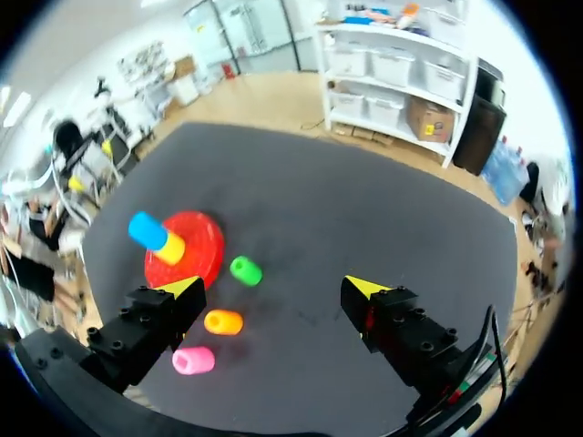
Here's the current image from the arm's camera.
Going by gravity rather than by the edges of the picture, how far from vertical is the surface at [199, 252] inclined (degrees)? 87
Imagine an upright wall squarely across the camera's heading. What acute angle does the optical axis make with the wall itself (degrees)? 32
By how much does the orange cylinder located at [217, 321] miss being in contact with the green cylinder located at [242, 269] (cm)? 4.4
